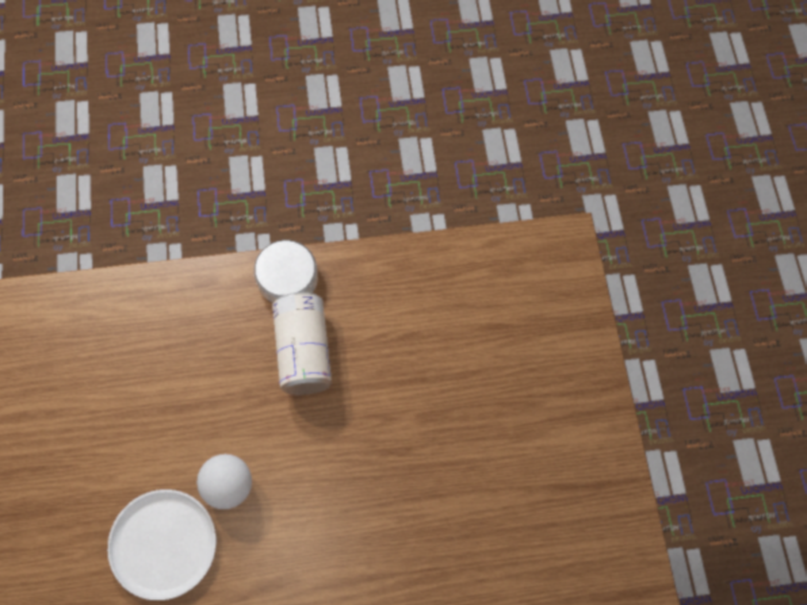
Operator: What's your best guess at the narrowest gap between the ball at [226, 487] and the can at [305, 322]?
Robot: 10 centimetres
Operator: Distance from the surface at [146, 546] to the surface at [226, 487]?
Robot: 14 centimetres
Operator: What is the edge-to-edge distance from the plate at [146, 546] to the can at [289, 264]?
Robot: 28 centimetres
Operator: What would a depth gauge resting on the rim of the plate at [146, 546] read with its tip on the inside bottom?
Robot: 1 centimetre
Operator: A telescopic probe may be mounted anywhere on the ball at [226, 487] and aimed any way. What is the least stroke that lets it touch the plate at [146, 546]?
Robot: 1 centimetre
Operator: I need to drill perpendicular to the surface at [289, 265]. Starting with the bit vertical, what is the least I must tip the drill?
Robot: 0 deg
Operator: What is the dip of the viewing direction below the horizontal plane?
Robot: 69 deg
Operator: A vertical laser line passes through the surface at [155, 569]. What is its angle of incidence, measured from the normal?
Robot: 0 deg
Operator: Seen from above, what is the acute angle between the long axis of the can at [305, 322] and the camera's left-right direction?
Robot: 82 deg
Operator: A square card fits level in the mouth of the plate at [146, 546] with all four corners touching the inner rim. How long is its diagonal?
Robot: 13 centimetres
